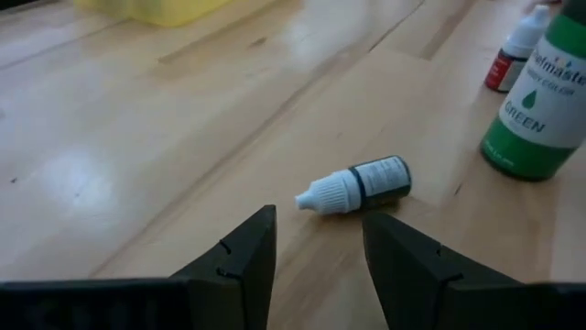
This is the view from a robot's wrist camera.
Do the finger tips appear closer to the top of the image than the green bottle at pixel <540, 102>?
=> no
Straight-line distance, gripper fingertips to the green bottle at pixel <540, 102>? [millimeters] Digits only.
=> 98
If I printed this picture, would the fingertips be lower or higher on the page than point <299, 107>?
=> lower
